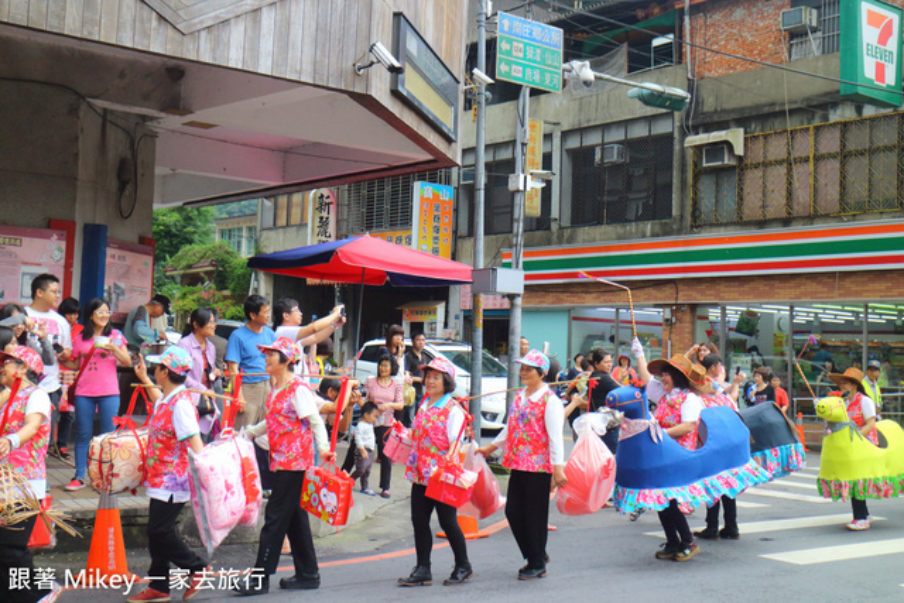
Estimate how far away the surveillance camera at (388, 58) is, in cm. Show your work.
Edge pixels: (371, 44), (399, 73)
Real size: about 38.2 cm
Size in pixels = sqrt((399 - 371)^2 + (73 - 44)^2) = 40 px
Focal length: about 850 px
Depth = focal length * real size / size in pixels = 850 * 38.2 / 40 = 811.8 cm
